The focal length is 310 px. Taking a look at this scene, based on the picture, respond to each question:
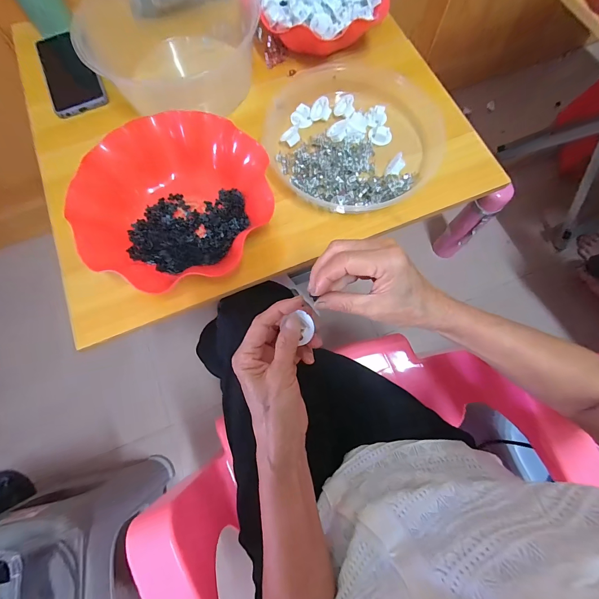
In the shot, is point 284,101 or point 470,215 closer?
point 284,101

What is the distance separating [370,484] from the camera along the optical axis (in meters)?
0.338

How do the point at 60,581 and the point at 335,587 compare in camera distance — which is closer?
the point at 335,587

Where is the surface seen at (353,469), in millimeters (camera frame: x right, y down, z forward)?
(65, 203, 375)

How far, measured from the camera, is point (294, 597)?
0.264m

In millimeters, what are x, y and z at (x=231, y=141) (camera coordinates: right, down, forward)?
(-85, -198, 394)

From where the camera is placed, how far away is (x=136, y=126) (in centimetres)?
38.2

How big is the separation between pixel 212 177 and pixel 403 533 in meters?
0.455

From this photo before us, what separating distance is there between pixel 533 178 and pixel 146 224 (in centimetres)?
106.0

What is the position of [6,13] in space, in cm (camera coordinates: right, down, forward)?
(-50.5, -49.3, 54.2)

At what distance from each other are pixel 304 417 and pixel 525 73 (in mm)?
1603

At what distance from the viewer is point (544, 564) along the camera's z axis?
7.45 inches

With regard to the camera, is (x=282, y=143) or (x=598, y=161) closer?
(x=282, y=143)

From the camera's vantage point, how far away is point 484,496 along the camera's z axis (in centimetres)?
27.4

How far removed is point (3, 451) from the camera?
85.8cm

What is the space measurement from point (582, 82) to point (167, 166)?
5.260 ft

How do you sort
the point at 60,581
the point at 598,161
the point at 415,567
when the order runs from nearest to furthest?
the point at 415,567 → the point at 60,581 → the point at 598,161

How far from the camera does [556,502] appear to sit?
228mm

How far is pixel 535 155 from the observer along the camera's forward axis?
2.970 ft

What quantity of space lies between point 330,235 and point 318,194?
2.18 inches

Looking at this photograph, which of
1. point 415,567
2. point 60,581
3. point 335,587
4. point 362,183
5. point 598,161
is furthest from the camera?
point 598,161

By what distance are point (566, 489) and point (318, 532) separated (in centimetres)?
20.6

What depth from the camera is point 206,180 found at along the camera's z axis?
42.2 cm
